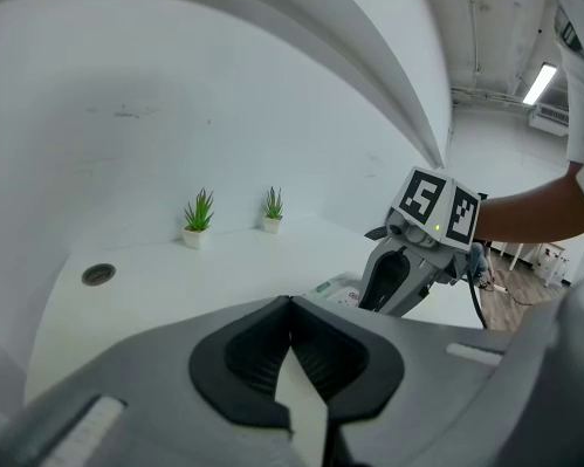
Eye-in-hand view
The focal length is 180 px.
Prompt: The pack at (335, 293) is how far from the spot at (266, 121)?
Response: 45.1 centimeters

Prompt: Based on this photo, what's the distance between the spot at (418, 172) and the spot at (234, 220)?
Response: 44.3 centimeters

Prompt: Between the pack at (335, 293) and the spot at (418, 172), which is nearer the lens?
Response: the spot at (418, 172)

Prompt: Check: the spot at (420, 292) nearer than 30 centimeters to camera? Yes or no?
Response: yes

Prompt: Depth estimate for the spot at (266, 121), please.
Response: 42.3 centimeters

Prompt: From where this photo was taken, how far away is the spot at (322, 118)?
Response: 54.7 centimeters

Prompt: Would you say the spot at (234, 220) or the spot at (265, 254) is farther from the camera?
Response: the spot at (234, 220)

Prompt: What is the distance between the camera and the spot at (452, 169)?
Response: 319.7 centimeters

